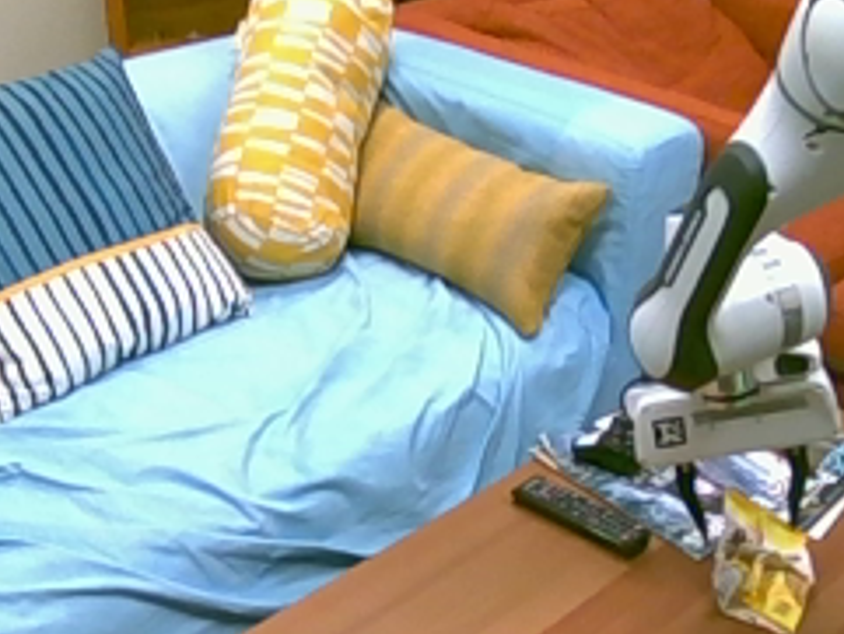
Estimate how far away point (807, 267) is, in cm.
117.5
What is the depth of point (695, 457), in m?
1.358
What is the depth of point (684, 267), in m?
1.107
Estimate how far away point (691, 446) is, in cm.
135.3
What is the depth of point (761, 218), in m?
1.032
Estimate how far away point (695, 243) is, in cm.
108.7
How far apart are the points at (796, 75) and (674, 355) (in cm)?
25.8
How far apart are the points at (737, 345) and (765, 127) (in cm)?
20.3
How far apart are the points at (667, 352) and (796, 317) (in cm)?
11.8
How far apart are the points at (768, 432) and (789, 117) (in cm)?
40.7
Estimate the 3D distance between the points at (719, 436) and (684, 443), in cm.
3.4
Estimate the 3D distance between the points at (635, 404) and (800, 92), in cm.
42.3
